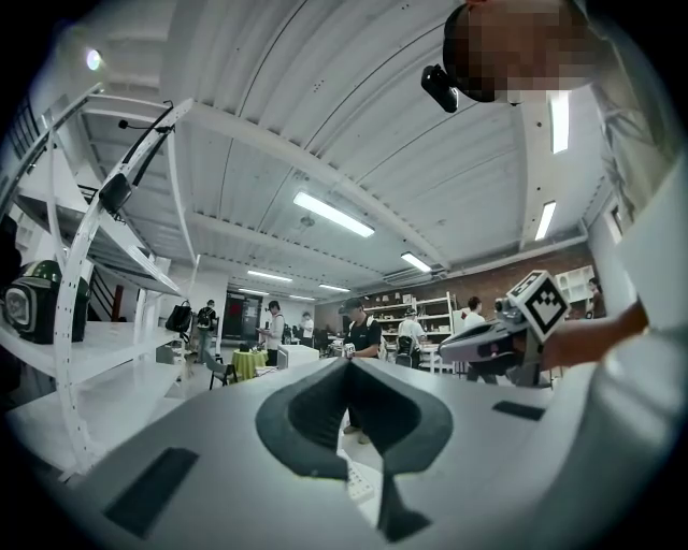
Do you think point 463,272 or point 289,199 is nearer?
point 289,199

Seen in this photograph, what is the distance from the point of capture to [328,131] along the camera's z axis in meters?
1.248

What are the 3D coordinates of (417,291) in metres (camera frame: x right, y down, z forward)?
(2.293, 0.480, 4.902)

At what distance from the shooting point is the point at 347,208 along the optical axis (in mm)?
2358

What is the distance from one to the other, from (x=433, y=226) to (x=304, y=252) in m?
2.684

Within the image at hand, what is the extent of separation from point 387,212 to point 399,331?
2.157 metres

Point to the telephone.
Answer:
(360,482)

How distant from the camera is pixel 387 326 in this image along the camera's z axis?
16.370 feet

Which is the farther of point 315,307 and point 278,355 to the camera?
point 315,307

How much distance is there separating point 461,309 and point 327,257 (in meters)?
3.530

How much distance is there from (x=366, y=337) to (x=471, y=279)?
391.7 centimetres

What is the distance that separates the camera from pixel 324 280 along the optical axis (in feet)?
18.289

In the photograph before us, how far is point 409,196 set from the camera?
204.1 cm

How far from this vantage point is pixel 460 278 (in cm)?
398.8

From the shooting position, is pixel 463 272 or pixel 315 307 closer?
pixel 463 272

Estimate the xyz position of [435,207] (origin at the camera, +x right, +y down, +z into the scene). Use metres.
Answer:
(1.394, -1.066, 2.208)

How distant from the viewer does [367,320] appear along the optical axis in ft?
5.512

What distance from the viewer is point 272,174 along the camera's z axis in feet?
5.599
